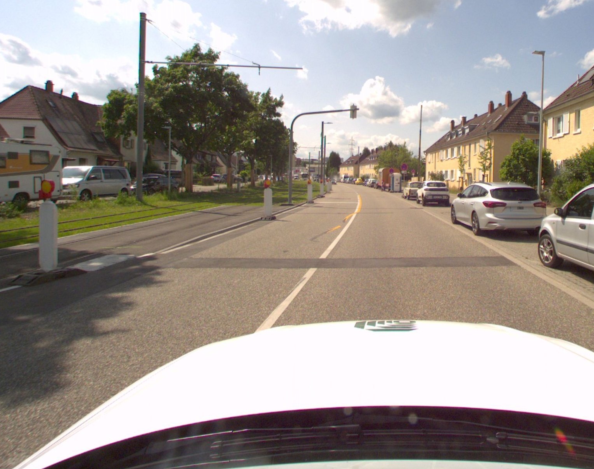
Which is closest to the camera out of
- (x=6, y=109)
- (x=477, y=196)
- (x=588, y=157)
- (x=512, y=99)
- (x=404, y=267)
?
(x=404, y=267)

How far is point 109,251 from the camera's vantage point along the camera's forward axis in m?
9.38

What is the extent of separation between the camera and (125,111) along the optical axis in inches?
1097

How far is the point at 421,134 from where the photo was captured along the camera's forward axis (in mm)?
44500

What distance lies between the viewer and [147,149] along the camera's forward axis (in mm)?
53432

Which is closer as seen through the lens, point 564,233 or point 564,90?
point 564,233

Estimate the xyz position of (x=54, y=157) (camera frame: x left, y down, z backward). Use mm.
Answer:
(10499, -3566, -19420)

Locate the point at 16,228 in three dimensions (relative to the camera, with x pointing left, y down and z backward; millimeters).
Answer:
(8088, -347, -13513)

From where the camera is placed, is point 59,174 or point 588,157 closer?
point 588,157

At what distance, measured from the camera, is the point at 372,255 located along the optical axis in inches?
299

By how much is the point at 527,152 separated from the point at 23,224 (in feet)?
79.0

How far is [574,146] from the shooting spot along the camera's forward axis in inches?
744

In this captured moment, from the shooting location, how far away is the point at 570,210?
17.1ft

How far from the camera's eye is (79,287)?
20.8 feet

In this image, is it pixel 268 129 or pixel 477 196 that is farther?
pixel 268 129

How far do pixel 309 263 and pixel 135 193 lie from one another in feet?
64.6

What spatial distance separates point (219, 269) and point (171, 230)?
5938 mm

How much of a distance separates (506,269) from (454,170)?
142ft

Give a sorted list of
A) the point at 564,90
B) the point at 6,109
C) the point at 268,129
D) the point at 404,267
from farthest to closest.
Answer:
1. the point at 268,129
2. the point at 6,109
3. the point at 564,90
4. the point at 404,267

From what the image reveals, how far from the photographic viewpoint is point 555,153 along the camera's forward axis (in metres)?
21.3

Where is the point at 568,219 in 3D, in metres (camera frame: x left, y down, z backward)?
(-4.21, -0.17, -5.12)

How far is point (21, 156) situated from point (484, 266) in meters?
18.7

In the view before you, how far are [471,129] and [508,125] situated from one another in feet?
31.8
